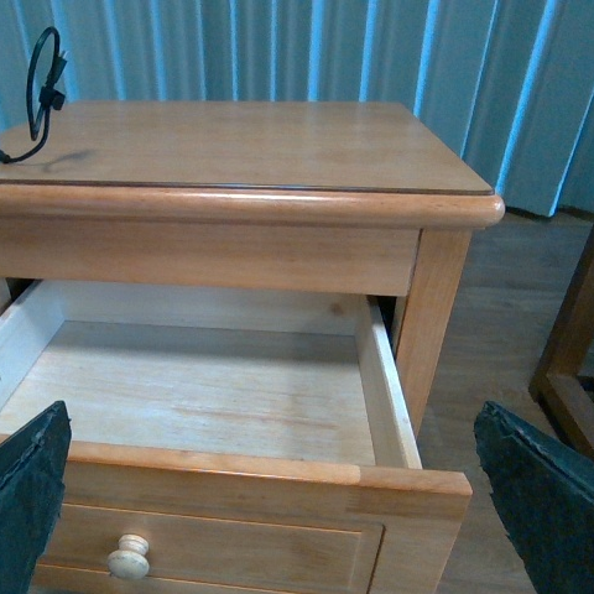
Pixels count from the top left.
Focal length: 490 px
gripper pushed 13 cm where it points... still short of the wooden furniture leg at pixel 425,312? -> Yes.
What horizontal-and-vertical displacement aligns the gripper with the round knob at pixel 128,563? [cm] Answer in a sentence. -> To face the round knob at pixel 128,563 head-on, the hand should translate 6.4 cm left and 20.5 cm down.
From the wrist camera's point of view, how high or low is the drawer at pixel 243,439 relative to the gripper's aim? [cm] Answer in a sentence. -> According to the wrist camera, the drawer at pixel 243,439 sits relative to the claw's center line at 24.0 cm down.
At what distance from the camera does the round knob at pixel 128,563 appear? [cm] Answer in a sentence. -> The round knob at pixel 128,563 appears at a camera distance of 28.6 cm.
How much distance separates the camera from the drawer at pixel 243,439? [cm] Answer in a sentence. -> The picture puts the drawer at pixel 243,439 at a depth of 41.8 cm.
